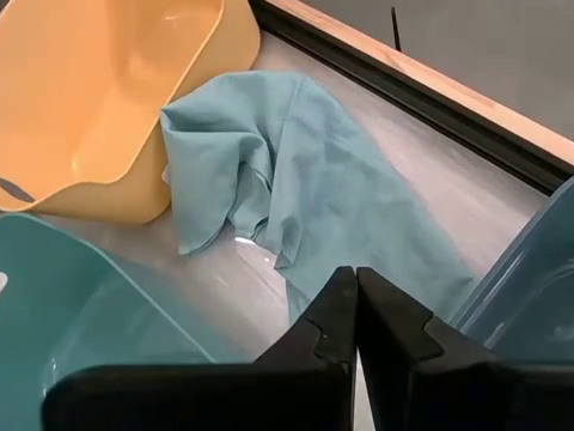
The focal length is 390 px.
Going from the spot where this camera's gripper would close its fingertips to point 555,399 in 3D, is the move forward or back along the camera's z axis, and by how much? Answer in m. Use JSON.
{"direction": "back", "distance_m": 0.075}

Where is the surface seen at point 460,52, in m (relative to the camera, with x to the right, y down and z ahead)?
(0.580, -0.544, 1.237)

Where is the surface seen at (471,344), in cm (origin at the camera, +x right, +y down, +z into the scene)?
(3.1, 2.1, 6.2)

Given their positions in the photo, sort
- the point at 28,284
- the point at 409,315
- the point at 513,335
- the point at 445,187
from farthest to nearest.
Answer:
the point at 28,284 > the point at 445,187 > the point at 513,335 > the point at 409,315

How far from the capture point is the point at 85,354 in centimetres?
37.4

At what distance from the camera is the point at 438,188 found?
0.29 m

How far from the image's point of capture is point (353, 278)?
9.4 cm

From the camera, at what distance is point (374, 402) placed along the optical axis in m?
0.08

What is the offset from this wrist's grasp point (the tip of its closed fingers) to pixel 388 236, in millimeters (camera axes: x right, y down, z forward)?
(56, -3, 180)

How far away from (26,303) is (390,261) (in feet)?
0.99

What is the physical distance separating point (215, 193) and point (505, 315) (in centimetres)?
23.7

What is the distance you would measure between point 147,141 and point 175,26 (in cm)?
20.2

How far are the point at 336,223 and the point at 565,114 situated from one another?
1115mm

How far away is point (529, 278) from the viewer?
9.39 inches

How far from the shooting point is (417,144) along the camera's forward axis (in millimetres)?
308

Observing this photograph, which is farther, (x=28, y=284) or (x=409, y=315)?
(x=28, y=284)

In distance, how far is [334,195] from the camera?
0.32 meters

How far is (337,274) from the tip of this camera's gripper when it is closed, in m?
0.01

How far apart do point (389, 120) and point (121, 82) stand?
0.31m

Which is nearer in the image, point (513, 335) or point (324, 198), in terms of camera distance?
point (513, 335)

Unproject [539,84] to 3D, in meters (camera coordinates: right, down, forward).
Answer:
(0.770, -0.399, 1.107)

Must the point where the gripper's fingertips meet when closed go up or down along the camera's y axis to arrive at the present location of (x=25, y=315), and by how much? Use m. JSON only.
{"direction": "down", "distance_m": 0.066}

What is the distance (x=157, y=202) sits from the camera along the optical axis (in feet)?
1.20

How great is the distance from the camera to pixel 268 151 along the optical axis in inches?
12.51

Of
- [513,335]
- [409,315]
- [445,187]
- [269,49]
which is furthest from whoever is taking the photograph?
[269,49]

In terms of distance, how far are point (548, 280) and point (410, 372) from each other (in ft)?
0.77

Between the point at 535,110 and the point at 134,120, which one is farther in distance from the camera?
the point at 535,110
